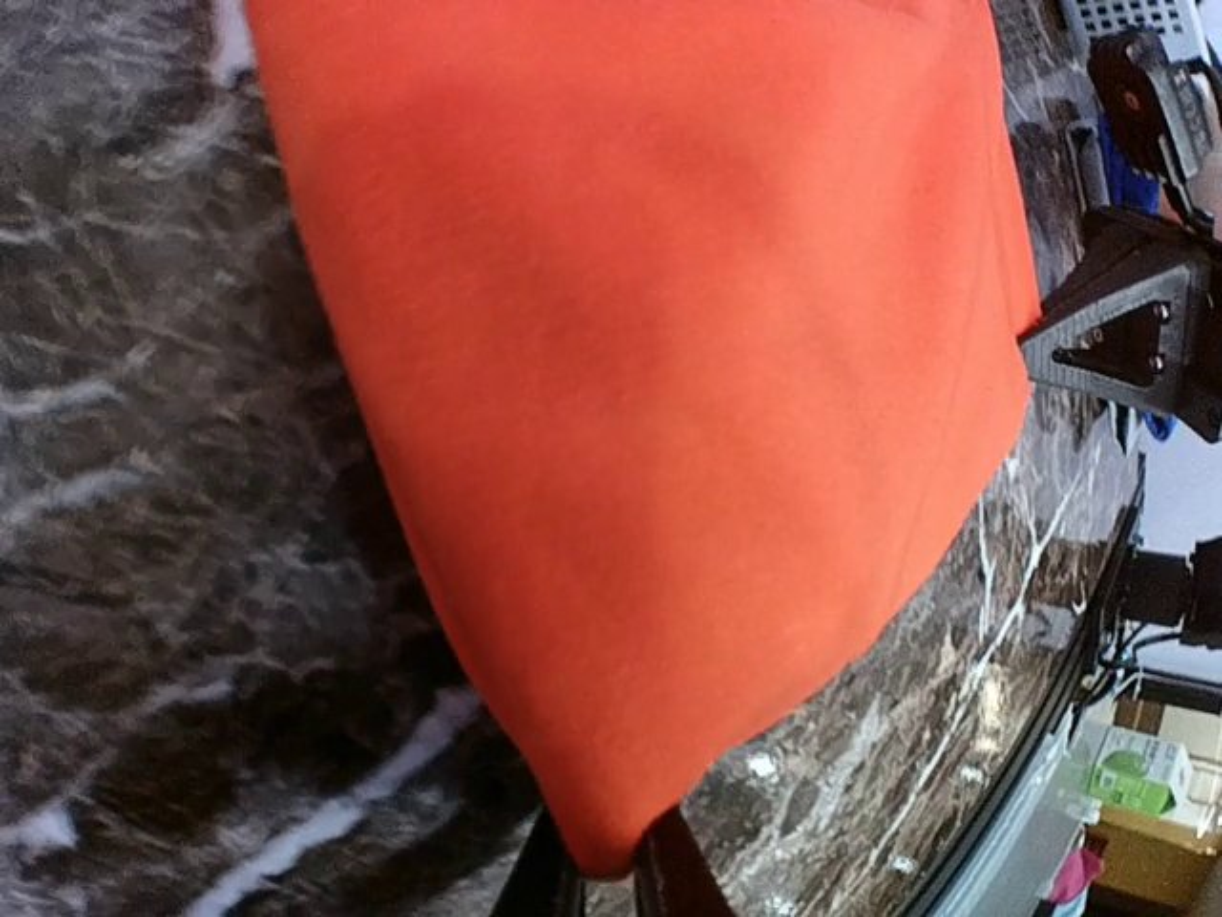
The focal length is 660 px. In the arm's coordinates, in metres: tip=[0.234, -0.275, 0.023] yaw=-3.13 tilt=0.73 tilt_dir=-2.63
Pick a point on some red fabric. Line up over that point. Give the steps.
Red fabric: pixel (676, 277)
Where the gripper would land: (569, 779)
Offset right in the image ≈ 0.013 m
Offset up in the image ≈ 0.080 m
Image right, in the arm's axes = (cos(yaw), sin(yaw)) = (cos(-3.13), sin(-3.13)) = (-1.000, -0.012)
Image up, in the arm's axes = (-sin(yaw), cos(yaw)) = (0.012, -1.000)
Move = offset right × image right + offset up × image up = 0.013 × (-1.000, -0.012) + 0.080 × (0.012, -1.000) = (-0.012, -0.080) m
Goal = tip + move = (0.234, -0.275) + (-0.012, -0.080) = (0.222, -0.355) m
Distance to move = √((-0.012)² + (-0.080)²) = 0.081 m
Lined up to begin with (within 0.02 m)? 0.081 ≥ 0.02, so no
